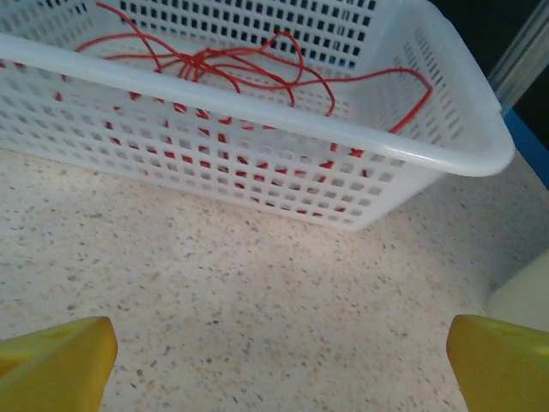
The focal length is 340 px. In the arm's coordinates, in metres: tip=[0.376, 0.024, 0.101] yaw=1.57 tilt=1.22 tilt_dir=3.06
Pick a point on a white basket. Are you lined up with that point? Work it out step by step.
White basket: pixel (77, 118)
Where the gripper would land if lowered straight down: (241, 410)
Gap right in the picture ~ -0.104 m
Gap up in the picture ~ 0.118 m
Picture right, in the arm's axes = (cos(yaw), sin(yaw)) = (cos(1.57), sin(1.57)) = (0.001, 1.000)
Picture up, in the arm's axes = (-sin(yaw), cos(yaw)) = (-1.000, 0.001)
Move = gap right * picture right + gap up * picture up = -0.104 * (0.001, 1.000) + 0.118 * (-1.000, 0.001) = (-0.118, -0.104) m
Goal = tip + move = (0.376, 0.024) + (-0.118, -0.104) = (0.258, -0.080) m
Length of the move = sqrt((-0.118)**2 + (-0.104)**2) = 0.157 m
Lined up (within 0.02 m)? 0.157 >= 0.02, so no
